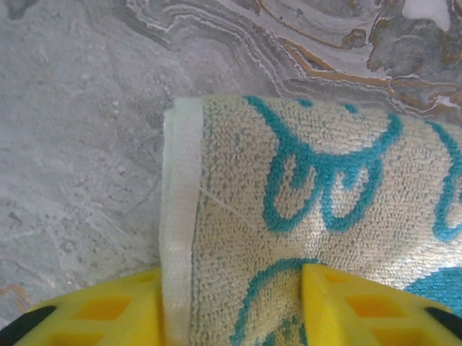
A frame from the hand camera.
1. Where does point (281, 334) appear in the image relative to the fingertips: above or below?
In the image, point (281, 334) is below the fingertips.
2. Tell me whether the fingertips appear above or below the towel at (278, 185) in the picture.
The fingertips appear below the towel at (278, 185) in the picture.
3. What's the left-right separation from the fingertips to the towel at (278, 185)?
Approximately 1.1cm right.
